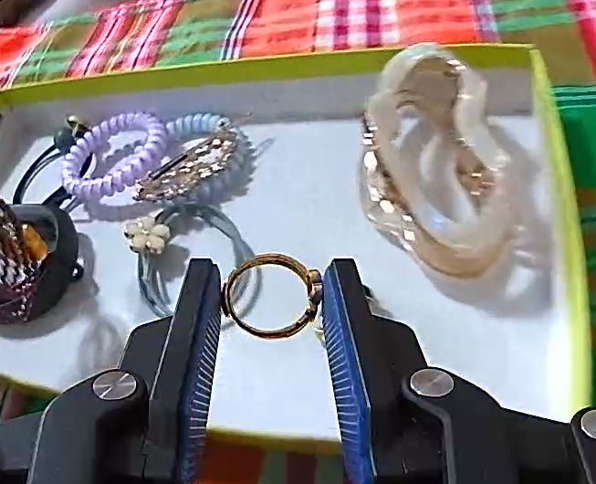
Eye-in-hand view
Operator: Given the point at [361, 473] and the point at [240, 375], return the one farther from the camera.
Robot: The point at [240, 375].
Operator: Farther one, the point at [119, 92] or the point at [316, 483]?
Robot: The point at [119, 92].
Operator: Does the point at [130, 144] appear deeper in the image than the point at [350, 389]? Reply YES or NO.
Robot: YES.
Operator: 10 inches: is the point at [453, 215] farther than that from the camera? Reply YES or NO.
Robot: NO.
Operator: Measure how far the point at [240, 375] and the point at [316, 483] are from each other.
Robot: Approx. 1.8 inches.
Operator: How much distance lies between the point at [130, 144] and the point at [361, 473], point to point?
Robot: Approx. 8.9 inches.
